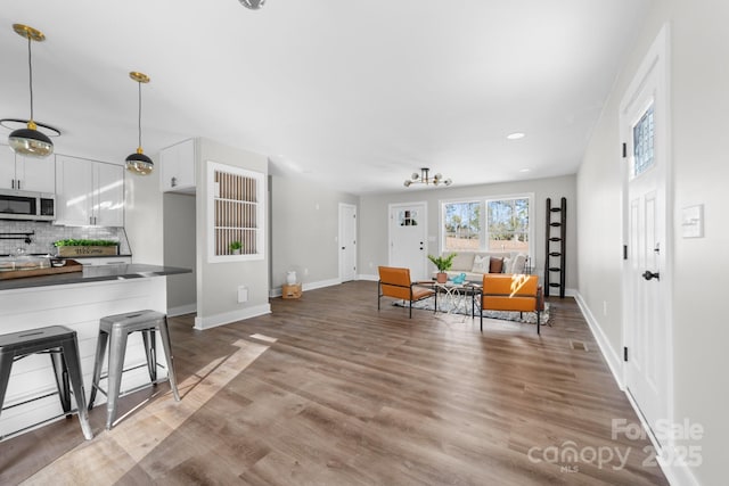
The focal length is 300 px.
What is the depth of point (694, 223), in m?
1.22
